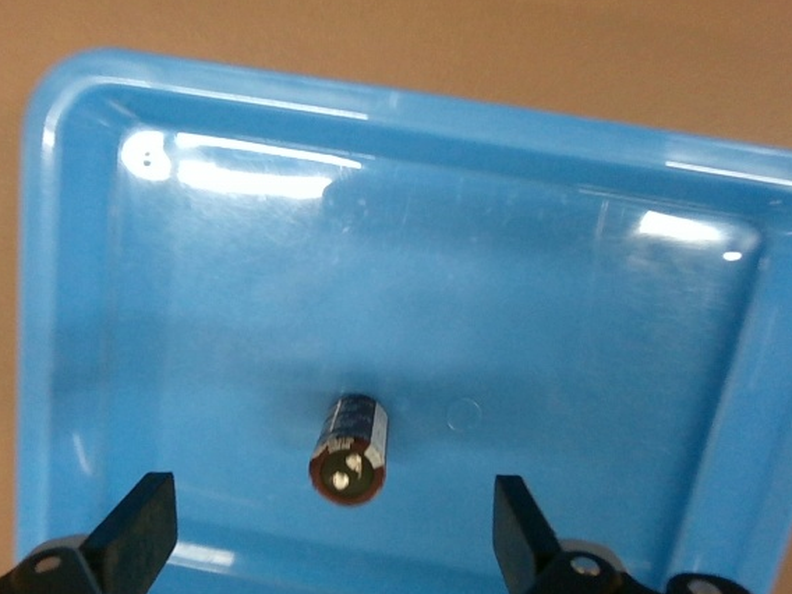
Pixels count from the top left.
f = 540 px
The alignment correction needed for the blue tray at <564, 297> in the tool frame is 9.7 cm to the right and 5.7 cm up.
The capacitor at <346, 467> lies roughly 4.3 cm from the fingertips.
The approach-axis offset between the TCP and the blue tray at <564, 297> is 8.0 cm.
